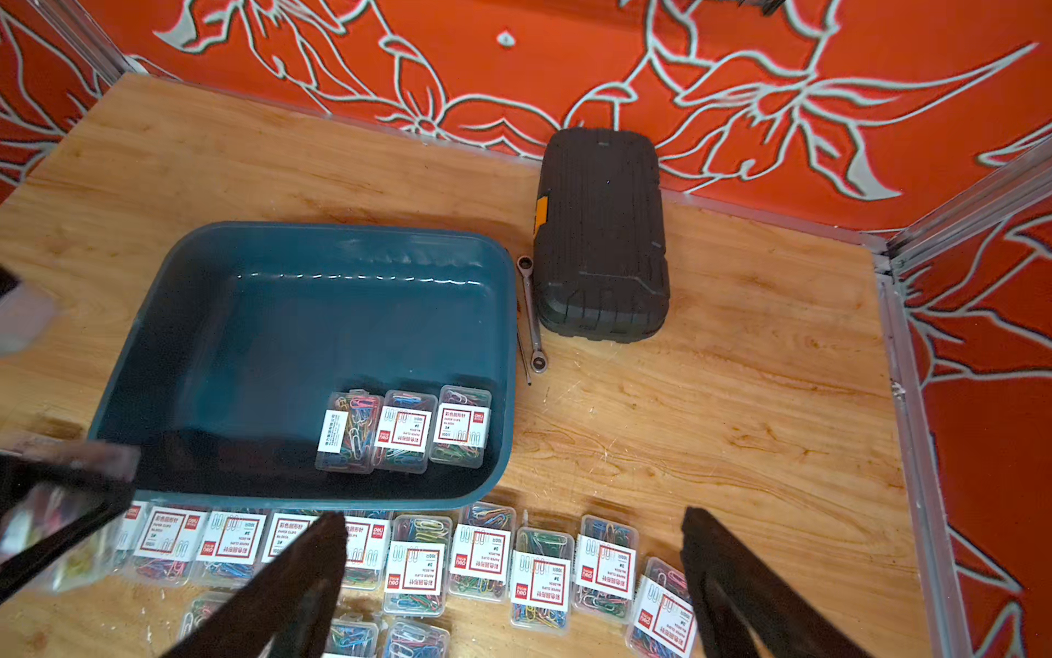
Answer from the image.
[request] Before I do anything, I need to know how wide the black hard case at 601,239 is. Use centimetres. Format: JSON
[reply] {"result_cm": 14.2}
[request] What is the distance between the camera and the black hard case at 601,239? Use centimetres. Format: JSON
[reply] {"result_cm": 40.1}
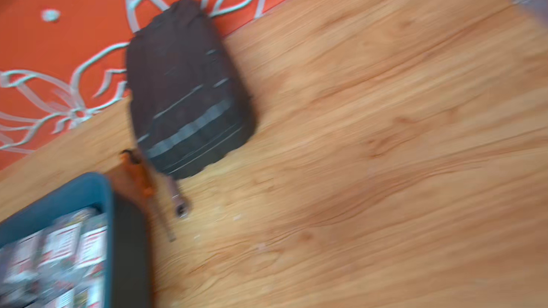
[request] Before I do anything, I need to know how wide the black case at 187,92 is. Use centimetres. Format: JSON
[reply] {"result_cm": 13.6}
[request] What is the distance between the camera and the storage box at 33,207? Use centimetres. Format: JSON
[reply] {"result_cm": 30.1}
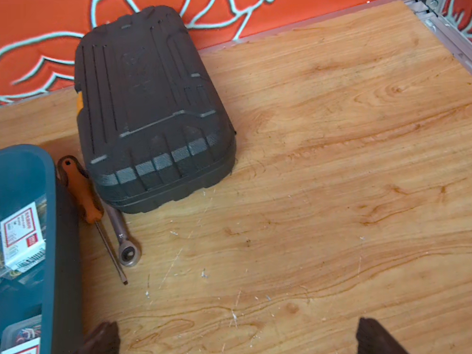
[request] What is the distance between the camera and the orange-handled screwdriver at 83,195? Use centimetres. Format: JSON
[reply] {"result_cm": 32.7}
